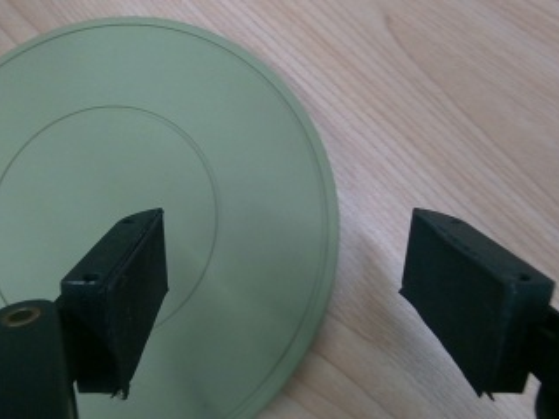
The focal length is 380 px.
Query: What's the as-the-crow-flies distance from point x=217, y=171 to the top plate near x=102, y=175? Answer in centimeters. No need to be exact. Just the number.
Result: 4
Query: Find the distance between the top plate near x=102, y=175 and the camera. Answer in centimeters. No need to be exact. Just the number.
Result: 12
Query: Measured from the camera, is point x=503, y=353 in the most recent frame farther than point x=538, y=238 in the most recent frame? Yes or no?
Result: No
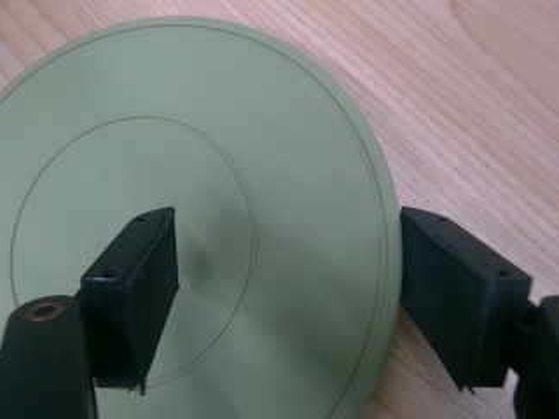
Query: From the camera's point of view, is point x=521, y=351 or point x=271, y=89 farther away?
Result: point x=271, y=89
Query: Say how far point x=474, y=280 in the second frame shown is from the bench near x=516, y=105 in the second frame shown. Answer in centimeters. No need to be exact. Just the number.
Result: 8
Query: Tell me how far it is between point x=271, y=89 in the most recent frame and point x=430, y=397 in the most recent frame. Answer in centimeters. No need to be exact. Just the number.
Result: 10
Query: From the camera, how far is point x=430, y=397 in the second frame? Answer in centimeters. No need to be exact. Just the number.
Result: 11
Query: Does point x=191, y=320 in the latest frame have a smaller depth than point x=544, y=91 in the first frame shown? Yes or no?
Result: Yes
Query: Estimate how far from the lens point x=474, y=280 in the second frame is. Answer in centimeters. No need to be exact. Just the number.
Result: 7
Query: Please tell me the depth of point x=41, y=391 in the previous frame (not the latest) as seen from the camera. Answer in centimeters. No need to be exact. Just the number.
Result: 5
